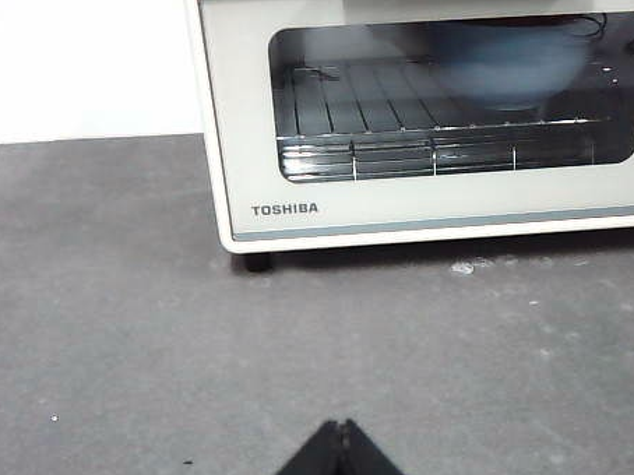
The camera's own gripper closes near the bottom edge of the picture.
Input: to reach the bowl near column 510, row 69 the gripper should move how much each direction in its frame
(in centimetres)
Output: 9.7cm to the right, 7.4cm up and 28.3cm forward
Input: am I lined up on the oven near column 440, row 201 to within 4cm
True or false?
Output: false
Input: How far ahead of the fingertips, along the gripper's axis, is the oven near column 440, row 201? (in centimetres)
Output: approx. 29.8cm
